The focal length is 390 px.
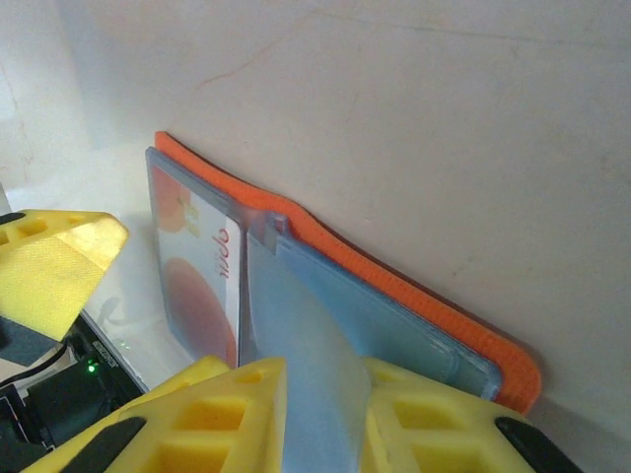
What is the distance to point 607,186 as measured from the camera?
0.193ft

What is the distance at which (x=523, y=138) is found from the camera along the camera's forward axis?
0.064 meters

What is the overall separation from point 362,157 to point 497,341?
0.158 feet

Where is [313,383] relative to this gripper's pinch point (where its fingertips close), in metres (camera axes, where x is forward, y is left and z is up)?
(0.018, 0.002, -0.009)

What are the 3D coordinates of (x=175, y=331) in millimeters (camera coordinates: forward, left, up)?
(187, 67, -46)

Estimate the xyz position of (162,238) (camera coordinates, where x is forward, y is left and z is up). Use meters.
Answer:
(0.159, 0.062, -0.001)

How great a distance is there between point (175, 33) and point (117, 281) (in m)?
0.195

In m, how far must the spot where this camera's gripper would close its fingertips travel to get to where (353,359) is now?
0.009

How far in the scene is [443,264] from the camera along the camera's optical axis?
0.273ft

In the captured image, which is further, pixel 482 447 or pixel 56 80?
pixel 56 80

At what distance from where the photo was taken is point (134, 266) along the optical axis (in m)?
0.228

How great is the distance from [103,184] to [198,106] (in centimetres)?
12.3

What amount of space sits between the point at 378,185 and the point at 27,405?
1.237 feet

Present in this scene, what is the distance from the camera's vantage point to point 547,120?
0.061m

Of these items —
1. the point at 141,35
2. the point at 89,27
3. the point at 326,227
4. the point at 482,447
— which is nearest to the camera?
the point at 482,447

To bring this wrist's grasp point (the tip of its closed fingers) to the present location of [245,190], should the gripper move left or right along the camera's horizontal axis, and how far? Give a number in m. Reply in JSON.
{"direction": "left", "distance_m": 0.022}

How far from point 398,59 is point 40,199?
0.379 metres

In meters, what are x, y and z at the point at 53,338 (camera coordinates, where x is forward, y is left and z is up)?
(0.169, 0.115, -0.045)

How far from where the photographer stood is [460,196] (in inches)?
2.97

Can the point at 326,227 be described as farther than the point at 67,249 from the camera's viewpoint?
No

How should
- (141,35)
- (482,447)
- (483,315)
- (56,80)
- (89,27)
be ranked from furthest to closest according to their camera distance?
(56,80)
(89,27)
(141,35)
(483,315)
(482,447)

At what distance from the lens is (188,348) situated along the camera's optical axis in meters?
0.181

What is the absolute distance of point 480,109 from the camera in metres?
0.068

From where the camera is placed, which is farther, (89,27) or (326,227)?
(89,27)

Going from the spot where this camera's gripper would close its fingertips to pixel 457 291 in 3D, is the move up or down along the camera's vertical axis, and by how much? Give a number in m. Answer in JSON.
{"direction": "up", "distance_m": 0.022}

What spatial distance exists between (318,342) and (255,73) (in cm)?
7.5

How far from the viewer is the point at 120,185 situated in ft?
0.650
